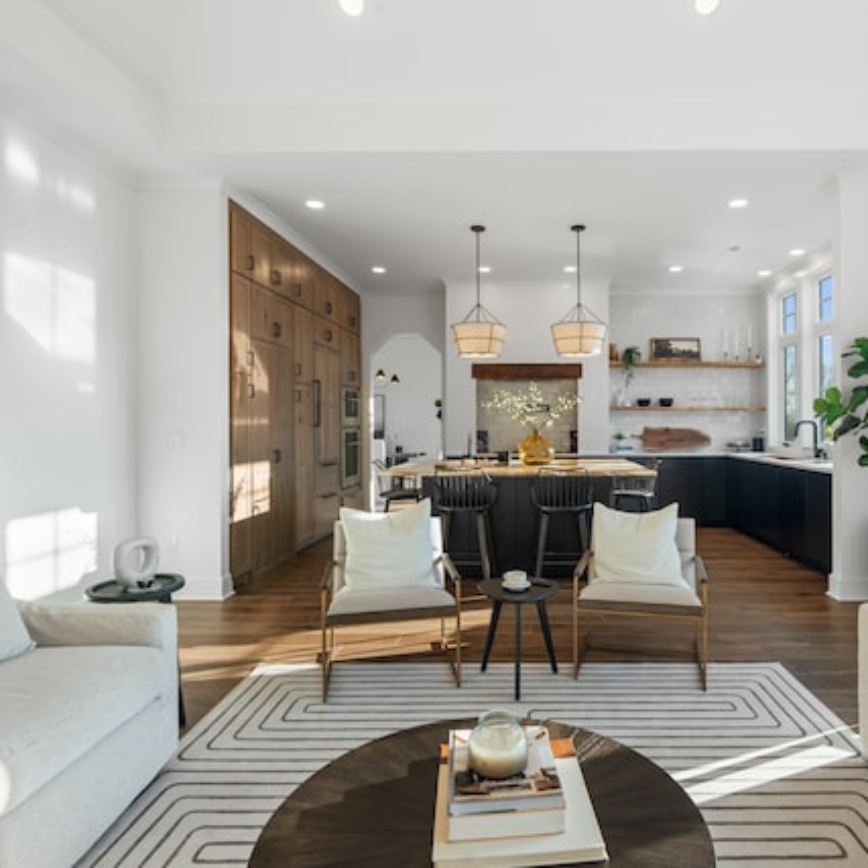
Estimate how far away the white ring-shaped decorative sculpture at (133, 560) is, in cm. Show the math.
Opposite edges: (136, 538), (136, 589)
Actual size ≈ 22.3 cm
Size in the image = 589 − 538 = 51 px
Focal length ≈ 670 px
Depth = focal length × actual size / size in the image = 670 × 22.3 / 51 = 293.0 cm
